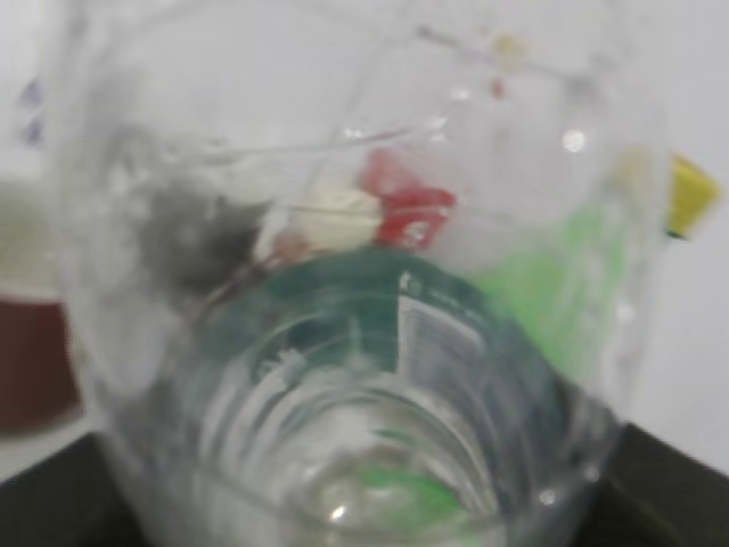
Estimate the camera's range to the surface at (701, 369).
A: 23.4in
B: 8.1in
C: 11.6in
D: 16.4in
C
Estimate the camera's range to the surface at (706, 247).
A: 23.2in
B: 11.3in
B
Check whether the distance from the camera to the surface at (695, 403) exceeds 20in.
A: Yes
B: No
B
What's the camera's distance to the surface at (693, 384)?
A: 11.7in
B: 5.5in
A
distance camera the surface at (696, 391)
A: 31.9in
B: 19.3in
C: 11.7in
C
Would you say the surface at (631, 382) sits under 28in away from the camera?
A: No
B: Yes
B
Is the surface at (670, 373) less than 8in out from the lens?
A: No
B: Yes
A
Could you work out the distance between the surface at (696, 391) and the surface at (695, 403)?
0.3in.
